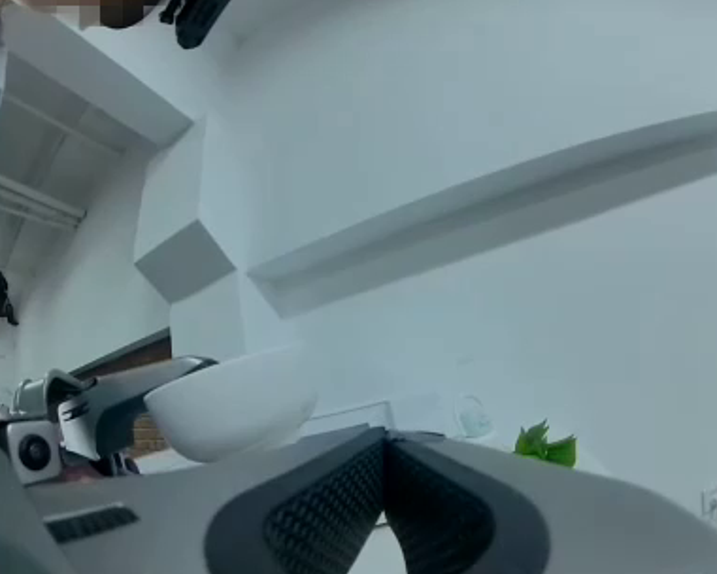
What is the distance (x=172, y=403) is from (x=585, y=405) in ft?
2.858

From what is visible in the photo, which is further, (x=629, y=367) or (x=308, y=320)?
(x=308, y=320)

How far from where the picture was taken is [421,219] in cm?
84.3

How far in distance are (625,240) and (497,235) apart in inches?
15.43

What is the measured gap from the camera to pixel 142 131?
0.940 m

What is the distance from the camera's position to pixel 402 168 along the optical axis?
76.7 centimetres

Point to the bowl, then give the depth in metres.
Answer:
[233, 399], 0.107 metres

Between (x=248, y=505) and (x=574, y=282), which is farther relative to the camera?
(x=574, y=282)

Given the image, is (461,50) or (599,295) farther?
(461,50)

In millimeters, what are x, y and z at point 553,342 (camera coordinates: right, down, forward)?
(523, 151, 655)

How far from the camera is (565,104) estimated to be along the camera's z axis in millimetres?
610

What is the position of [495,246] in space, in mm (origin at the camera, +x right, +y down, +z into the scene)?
(399, -120, 770)

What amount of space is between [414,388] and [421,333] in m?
0.161

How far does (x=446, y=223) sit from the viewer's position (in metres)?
0.843

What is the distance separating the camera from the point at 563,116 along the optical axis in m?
0.608

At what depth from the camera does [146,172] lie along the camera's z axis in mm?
1072

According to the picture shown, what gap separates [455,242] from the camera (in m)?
0.820

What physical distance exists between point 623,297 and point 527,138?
0.516m
